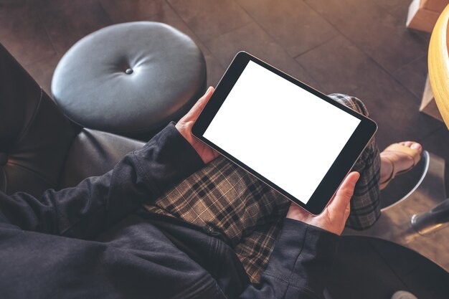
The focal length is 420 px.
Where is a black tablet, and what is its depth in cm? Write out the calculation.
Pixel: (283, 132)
Edge pixels: (214, 92), (349, 169)
Size in the image = sqrt((349 - 214)^2 + (169 - 92)^2) = 155 px
Actual size: about 21.0 cm
Distance from the camera = focal length * actual size / size in the image = 420 * 21.0 / 155 = 56.9 cm
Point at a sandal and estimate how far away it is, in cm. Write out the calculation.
Pixel: (405, 151)
Edge pixels: (379, 188), (409, 148)
Size in the image = sqrt((409 - 379)^2 + (188 - 148)^2) = 50 px
Actual size: about 9.8 cm
Distance from the camera = focal length * actual size / size in the image = 420 * 9.8 / 50 = 82.3 cm
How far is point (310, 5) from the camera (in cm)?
112.3
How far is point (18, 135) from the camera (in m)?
0.579
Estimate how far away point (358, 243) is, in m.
0.715
